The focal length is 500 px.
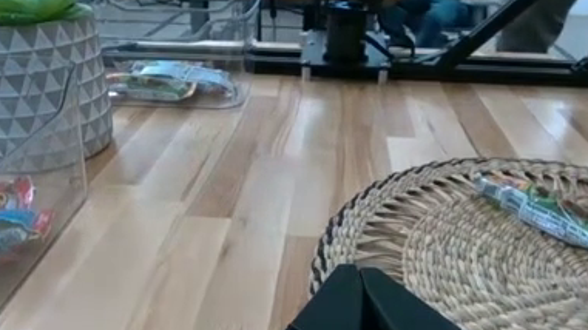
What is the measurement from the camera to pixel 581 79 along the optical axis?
709 millimetres

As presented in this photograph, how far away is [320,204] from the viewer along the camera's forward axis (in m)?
0.416

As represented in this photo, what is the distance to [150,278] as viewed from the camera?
1.091 feet

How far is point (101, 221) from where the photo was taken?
1.293 feet

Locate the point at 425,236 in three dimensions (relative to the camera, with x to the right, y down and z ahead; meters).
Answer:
(0.098, 0.054, 0.366)

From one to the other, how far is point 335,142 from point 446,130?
134mm

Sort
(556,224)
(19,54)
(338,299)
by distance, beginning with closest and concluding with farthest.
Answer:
1. (338,299)
2. (556,224)
3. (19,54)

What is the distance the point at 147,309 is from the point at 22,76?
0.782 ft

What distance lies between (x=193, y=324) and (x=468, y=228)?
0.706ft

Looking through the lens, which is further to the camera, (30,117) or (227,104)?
(227,104)

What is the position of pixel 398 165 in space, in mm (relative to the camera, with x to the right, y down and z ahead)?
(102, 1, 482)

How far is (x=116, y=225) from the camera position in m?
0.388

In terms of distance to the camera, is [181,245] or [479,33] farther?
[479,33]

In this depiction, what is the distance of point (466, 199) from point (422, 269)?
109 millimetres

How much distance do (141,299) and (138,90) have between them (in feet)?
1.222

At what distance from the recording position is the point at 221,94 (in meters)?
0.636

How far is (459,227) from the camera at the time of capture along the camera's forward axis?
0.378 metres

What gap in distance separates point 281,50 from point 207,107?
222 millimetres

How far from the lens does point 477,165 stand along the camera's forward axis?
1.548ft

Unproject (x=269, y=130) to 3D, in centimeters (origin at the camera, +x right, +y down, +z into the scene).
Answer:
(-2.7, -3.7, 55.9)

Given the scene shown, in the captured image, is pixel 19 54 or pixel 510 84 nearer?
pixel 19 54

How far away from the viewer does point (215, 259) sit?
1.152 feet

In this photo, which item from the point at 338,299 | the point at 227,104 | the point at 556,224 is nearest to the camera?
the point at 338,299
